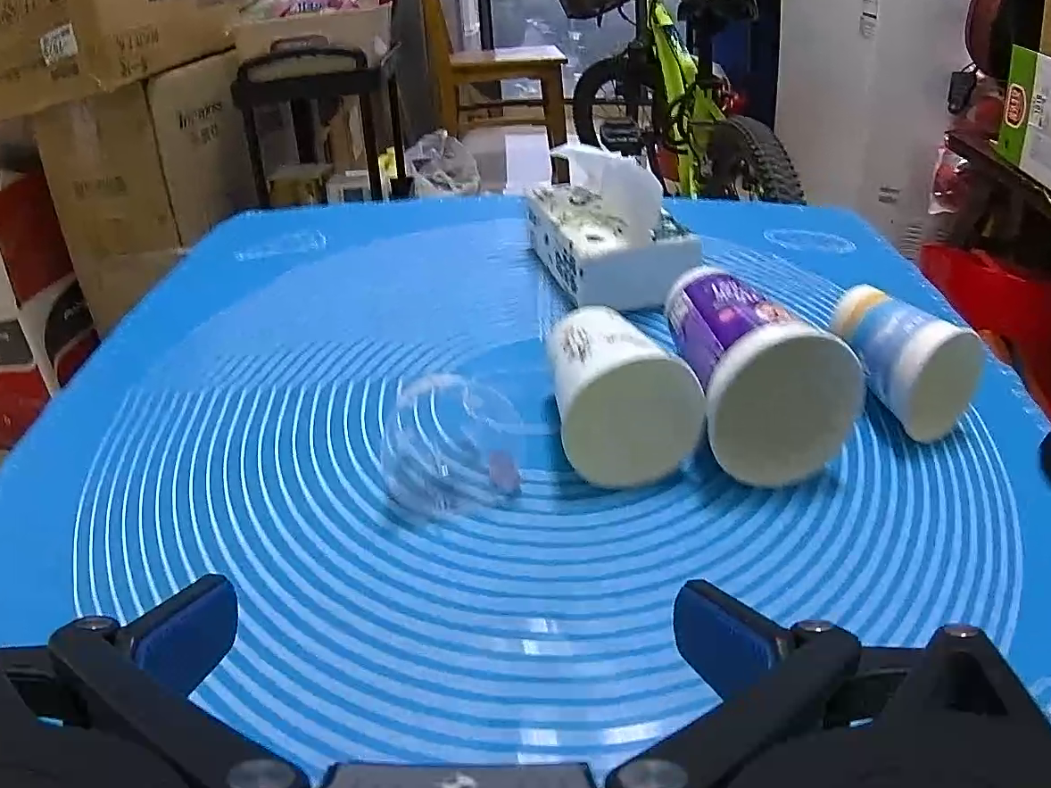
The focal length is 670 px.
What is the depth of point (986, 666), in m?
0.067
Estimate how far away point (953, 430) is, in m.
0.312
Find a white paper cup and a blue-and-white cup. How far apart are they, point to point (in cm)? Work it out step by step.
White paper cup: pixel (624, 395), depth ≈ 28.1 cm
Blue-and-white cup: pixel (906, 360), depth ≈ 28.8 cm
Difference across the image ≈ 16.0 cm
Depth difference = 28.8 - 28.1 = 0.7 cm
Distance = sqrt(difference across the image^2 + depth difference^2) = sqrt(16.0^2 + 0.7^2) = 16.0 cm
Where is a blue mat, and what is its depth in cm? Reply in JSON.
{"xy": [281, 342], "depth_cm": 43.5}
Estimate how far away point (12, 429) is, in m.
1.026
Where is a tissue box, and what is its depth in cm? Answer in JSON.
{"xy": [607, 248], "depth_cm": 40.4}
